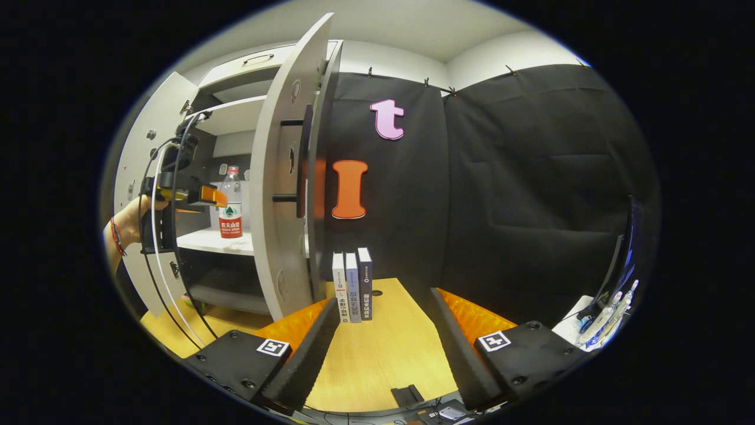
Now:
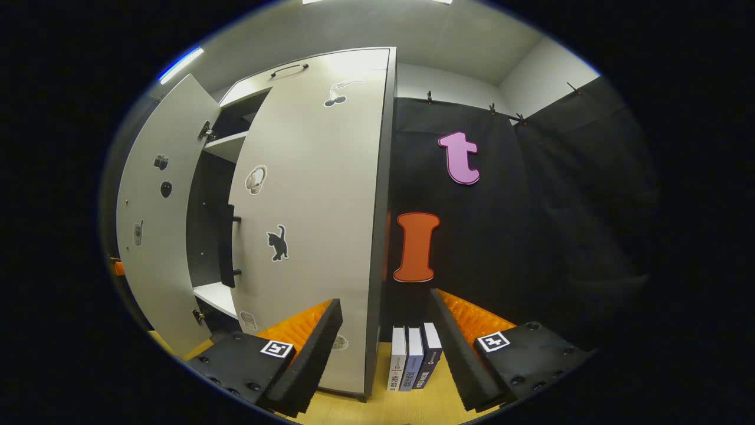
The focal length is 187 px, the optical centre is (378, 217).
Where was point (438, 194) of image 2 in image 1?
[367, 146]
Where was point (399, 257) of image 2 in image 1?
[335, 197]
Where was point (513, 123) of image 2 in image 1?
[444, 94]
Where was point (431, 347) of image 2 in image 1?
[363, 261]
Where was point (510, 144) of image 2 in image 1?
[435, 110]
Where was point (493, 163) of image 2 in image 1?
[417, 124]
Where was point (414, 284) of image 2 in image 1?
[349, 219]
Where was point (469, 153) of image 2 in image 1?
[396, 116]
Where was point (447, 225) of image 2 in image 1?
[374, 171]
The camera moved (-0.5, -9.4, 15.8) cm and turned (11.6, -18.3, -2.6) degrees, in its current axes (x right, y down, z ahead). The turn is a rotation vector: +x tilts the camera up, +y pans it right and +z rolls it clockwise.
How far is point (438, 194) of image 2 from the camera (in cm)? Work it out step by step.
Match in image 1: (367, 146)
Lens distortion: too large to triangulate
Depth by eye: about 69.8 cm
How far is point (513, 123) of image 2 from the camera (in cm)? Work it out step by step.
Match in image 1: (444, 94)
Lens distortion: too large to triangulate
Depth by eye: about 71.1 cm
